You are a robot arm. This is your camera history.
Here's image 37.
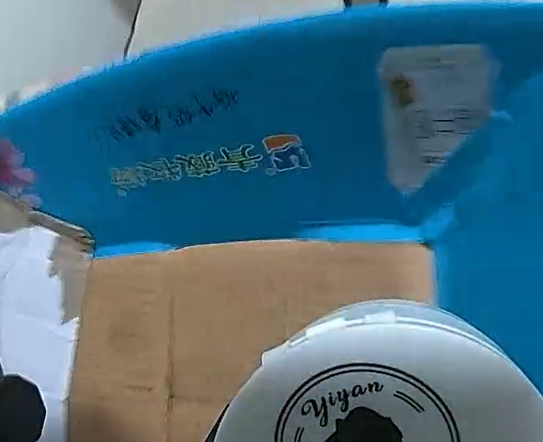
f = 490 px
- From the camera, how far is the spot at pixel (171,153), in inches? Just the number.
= 10
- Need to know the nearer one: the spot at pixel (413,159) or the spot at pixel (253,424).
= spot at pixel (253,424)
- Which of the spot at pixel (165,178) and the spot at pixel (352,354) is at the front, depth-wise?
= spot at pixel (352,354)
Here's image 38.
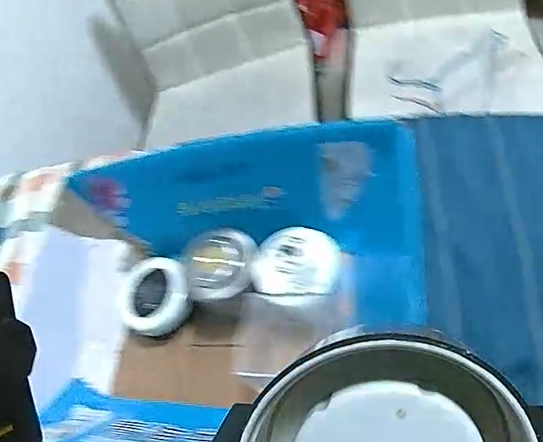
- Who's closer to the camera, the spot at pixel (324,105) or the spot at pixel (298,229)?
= spot at pixel (298,229)
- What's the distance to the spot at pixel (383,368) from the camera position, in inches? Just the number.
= 4
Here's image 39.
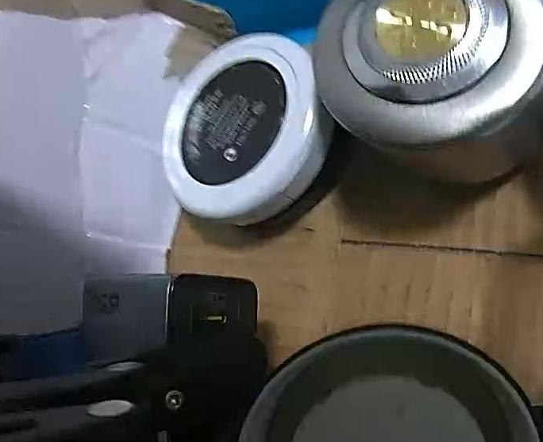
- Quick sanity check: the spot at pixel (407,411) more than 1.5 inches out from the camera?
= yep
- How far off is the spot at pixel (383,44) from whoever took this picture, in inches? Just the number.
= 5
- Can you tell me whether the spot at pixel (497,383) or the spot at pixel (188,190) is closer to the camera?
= spot at pixel (497,383)
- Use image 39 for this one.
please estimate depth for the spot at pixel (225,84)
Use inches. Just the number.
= 7
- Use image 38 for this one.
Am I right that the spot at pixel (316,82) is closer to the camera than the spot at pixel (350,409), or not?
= nope
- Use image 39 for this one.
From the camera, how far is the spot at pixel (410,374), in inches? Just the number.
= 3
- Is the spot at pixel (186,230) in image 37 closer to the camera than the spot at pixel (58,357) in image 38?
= yep
